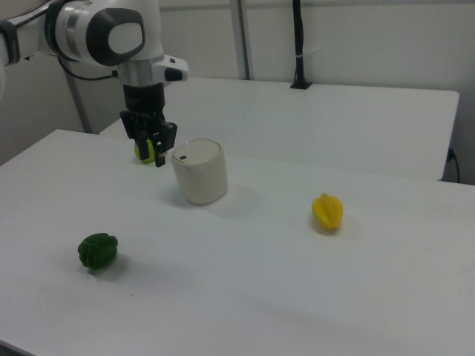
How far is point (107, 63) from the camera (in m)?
0.723
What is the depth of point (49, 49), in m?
0.747
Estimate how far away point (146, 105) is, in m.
0.840
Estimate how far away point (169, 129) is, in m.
0.857
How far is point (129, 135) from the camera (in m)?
0.935
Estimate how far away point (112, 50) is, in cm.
70.5
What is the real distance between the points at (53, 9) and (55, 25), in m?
0.032
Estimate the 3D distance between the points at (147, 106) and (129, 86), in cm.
5.3
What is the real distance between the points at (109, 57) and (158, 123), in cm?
18.2
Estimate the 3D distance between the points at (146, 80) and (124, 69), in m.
0.043
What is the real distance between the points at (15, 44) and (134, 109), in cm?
22.7
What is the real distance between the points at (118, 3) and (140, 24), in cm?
4.5
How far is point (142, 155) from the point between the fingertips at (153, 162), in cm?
2.7
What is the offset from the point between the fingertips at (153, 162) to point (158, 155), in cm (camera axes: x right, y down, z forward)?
1.7, -1.2, -3.3
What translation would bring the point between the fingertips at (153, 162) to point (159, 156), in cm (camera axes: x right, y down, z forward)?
1.8, -1.1, -3.4
